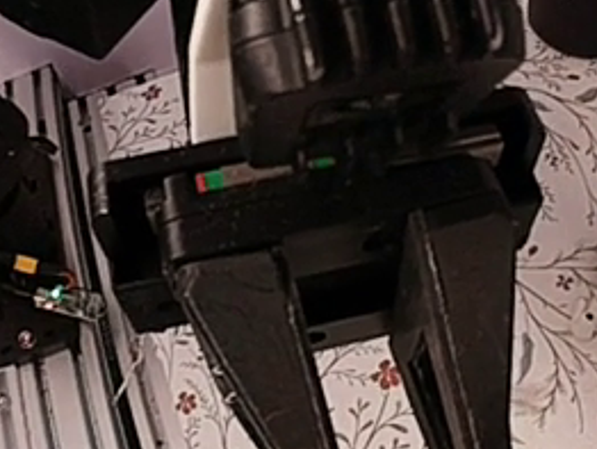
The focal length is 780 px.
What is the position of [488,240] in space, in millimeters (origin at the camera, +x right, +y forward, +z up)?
(37, 150, -3)

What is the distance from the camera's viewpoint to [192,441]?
0.472 metres

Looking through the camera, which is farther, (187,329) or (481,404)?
(187,329)

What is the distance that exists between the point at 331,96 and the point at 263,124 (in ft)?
0.042

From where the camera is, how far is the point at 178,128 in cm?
63.6

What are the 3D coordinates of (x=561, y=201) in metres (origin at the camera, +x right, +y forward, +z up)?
(0.187, 0.532, 0.015)

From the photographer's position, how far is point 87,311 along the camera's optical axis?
20.86 inches

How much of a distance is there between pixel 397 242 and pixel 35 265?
0.405m

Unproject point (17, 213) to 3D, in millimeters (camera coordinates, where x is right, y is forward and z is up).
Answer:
(-197, 521, 6)

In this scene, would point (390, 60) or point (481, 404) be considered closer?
point (390, 60)

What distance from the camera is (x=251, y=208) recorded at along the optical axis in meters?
0.152

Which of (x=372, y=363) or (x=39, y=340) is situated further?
(x=39, y=340)

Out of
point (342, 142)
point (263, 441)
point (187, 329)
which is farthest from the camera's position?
point (187, 329)

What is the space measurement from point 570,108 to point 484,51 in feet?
1.782

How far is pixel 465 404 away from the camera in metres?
0.143

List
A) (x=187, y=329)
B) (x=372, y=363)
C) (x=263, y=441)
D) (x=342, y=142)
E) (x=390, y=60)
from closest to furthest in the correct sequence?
(x=390, y=60) < (x=342, y=142) < (x=263, y=441) < (x=372, y=363) < (x=187, y=329)

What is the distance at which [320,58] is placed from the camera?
0.267ft

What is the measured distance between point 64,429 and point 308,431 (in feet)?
1.286

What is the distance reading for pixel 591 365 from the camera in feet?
1.486

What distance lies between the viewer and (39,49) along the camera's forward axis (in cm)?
71.3

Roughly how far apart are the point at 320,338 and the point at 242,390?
0.057 meters

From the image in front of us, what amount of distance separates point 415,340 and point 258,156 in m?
0.069

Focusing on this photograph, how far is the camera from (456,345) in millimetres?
145
